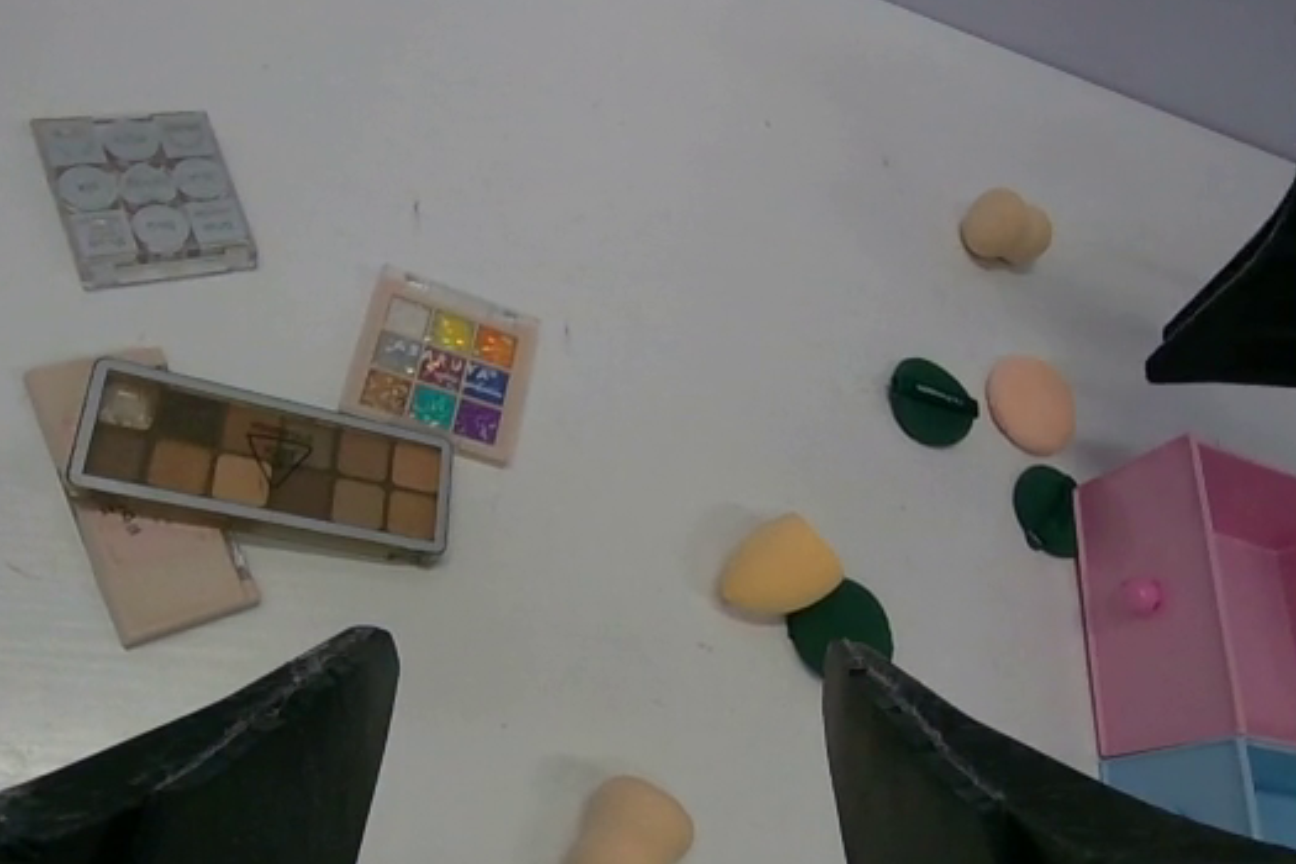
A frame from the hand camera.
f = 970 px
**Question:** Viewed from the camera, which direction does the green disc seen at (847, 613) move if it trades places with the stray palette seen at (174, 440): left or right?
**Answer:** left

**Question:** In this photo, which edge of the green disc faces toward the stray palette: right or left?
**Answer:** left

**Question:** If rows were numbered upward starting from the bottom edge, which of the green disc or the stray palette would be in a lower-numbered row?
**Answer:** the green disc

